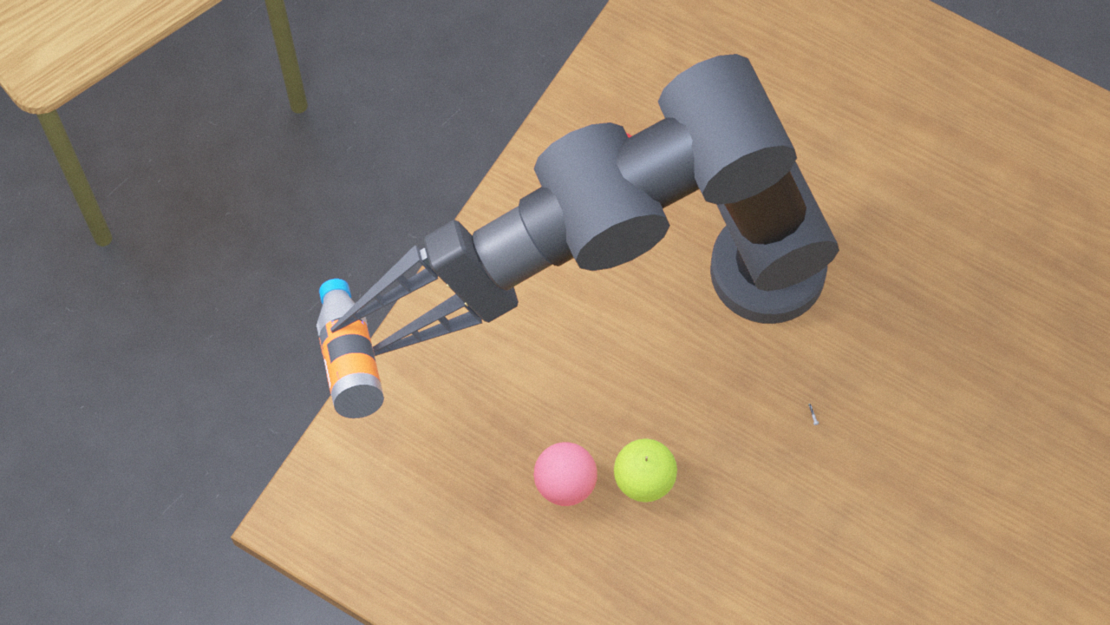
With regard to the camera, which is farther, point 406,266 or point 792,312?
point 792,312

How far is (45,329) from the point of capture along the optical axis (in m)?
3.435

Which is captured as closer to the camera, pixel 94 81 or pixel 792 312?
pixel 792 312

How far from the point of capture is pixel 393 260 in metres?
3.476

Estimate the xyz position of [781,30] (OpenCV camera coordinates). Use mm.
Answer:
(264, -327, 2583)

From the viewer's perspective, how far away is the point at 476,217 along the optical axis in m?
2.489

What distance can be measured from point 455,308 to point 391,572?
12.78 inches

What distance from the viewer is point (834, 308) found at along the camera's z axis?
8.007 ft

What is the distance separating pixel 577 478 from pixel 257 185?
138.0 centimetres

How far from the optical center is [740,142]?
203.6 centimetres

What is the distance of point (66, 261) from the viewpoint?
11.420 ft

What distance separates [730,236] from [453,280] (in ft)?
1.426

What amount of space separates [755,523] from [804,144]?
456mm

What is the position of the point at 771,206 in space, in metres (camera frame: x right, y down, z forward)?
(0.215, -0.105, 2.202)

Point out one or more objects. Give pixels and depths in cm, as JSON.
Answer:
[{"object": "bottle", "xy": [348, 355], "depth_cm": 214.1}]

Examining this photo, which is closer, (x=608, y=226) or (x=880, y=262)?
(x=608, y=226)

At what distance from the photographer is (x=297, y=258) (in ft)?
11.416

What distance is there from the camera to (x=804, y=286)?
2413 millimetres
